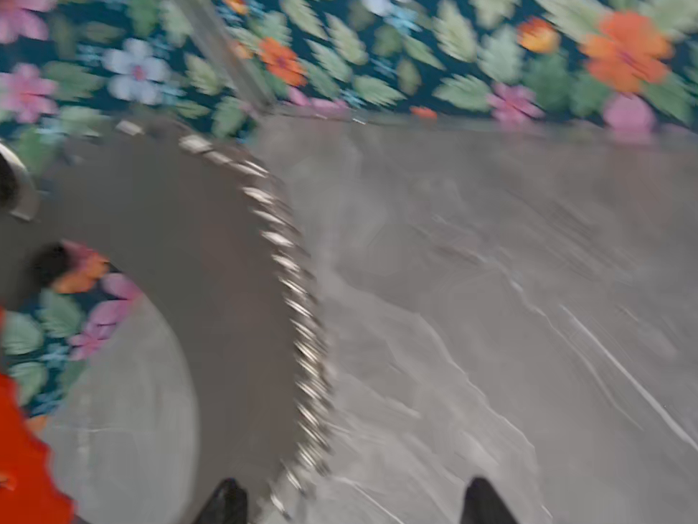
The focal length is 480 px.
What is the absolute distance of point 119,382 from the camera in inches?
25.25

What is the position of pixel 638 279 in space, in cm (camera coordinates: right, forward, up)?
(23.9, 40.2, -1.2)

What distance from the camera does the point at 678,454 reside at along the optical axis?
334 millimetres

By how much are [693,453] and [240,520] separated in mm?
354

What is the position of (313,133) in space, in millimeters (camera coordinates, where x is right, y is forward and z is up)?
(-53, 735, 189)

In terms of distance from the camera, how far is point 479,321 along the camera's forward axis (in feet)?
1.474

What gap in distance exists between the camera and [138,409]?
601mm

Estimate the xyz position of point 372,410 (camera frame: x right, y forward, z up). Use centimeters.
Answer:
(2.3, 45.5, -12.6)

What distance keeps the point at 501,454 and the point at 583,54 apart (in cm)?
35.4

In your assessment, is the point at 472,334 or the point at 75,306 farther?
the point at 75,306

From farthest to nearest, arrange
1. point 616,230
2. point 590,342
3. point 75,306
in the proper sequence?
point 75,306 > point 616,230 > point 590,342

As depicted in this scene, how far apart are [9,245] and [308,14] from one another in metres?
0.574

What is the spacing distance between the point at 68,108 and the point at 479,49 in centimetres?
56.0

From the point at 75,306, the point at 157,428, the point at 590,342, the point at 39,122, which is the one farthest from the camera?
the point at 75,306

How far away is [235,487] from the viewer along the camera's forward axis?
0.093 meters

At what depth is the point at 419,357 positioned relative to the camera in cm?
46.0

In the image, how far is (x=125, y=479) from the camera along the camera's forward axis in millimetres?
551

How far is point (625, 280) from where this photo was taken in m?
0.407

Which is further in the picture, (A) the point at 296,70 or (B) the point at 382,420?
(A) the point at 296,70

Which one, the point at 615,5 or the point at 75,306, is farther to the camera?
the point at 75,306

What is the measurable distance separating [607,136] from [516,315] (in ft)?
0.685

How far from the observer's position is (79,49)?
65.8 cm

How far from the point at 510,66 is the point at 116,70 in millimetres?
557
